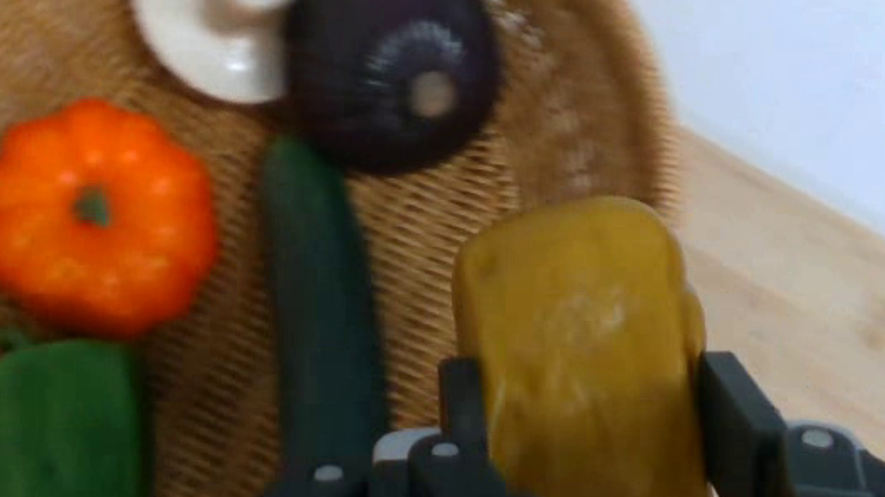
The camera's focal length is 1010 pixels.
Query: How wide is the orange pumpkin, for grasping purposes? Answer in a sentence.
Result: The width of the orange pumpkin is 3.1 inches.
Query: So which is further, the cutting board or the green pepper? Answer in a sentence.
Result: Of the cutting board and the green pepper, the camera is farther from the cutting board.
Query: What's the as-the-crow-flies distance from the orange pumpkin located at (94, 210) to the green pepper located at (34, 427)? Answer in a sentence.
Result: The estimated distance from the green pepper located at (34, 427) to the orange pumpkin located at (94, 210) is 2.9 inches.
